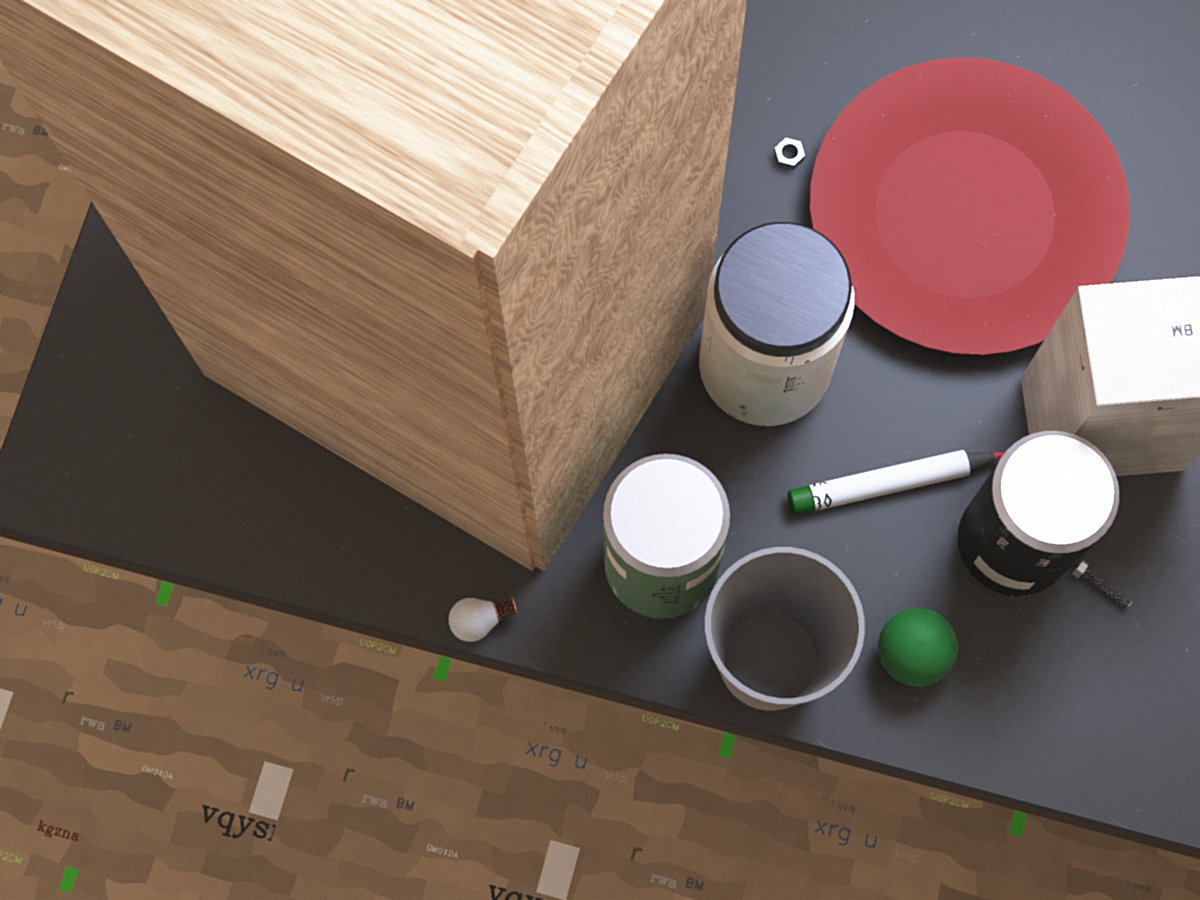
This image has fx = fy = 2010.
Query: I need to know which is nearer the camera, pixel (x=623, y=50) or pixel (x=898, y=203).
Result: pixel (x=623, y=50)
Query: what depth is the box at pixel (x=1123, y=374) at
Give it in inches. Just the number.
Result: 40.5
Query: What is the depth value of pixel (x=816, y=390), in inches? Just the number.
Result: 45.0
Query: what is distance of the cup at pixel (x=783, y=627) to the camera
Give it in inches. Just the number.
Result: 45.3
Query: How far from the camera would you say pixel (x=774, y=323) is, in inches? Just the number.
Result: 41.6
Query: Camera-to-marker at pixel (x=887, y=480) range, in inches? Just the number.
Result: 45.7
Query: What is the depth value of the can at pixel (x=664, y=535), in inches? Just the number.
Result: 41.1
